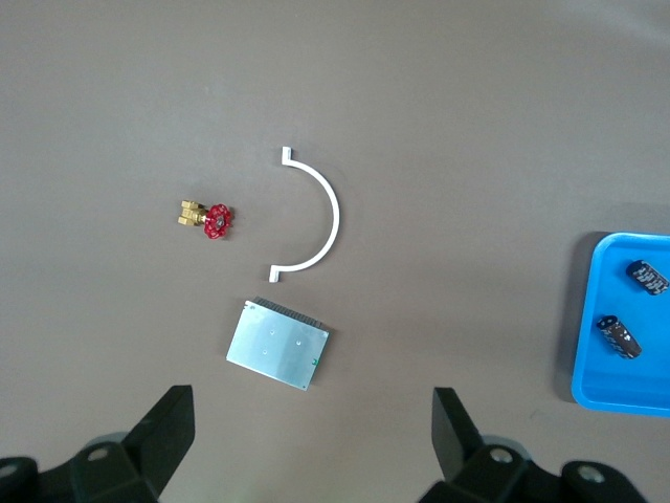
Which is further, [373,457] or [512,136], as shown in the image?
[373,457]

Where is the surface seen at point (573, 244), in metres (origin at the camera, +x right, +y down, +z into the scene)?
(0.346, -0.017, 0.593)

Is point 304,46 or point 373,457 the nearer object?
point 304,46

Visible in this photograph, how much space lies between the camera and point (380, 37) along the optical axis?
57.0 centimetres

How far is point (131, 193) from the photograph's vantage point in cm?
61.7

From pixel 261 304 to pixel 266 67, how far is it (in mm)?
346

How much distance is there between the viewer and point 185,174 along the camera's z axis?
0.61 m

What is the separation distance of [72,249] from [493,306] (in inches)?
25.89

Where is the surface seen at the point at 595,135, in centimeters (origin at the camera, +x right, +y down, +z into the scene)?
(36.5, -17.1, 57.2)

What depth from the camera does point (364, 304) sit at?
61.9 centimetres

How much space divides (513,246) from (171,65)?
0.57 metres

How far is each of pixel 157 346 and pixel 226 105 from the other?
39.0cm

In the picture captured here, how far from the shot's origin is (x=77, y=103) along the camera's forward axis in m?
0.60

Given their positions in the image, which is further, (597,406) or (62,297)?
(62,297)

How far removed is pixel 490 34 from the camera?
0.56 m

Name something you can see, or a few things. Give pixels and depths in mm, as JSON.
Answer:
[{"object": "black cylindrical electrolytic capacitor", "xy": [621, 337], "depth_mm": 573}, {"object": "grey metal box", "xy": [278, 344], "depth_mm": 598}]

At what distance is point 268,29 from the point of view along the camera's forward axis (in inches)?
22.70

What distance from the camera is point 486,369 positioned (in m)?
0.62
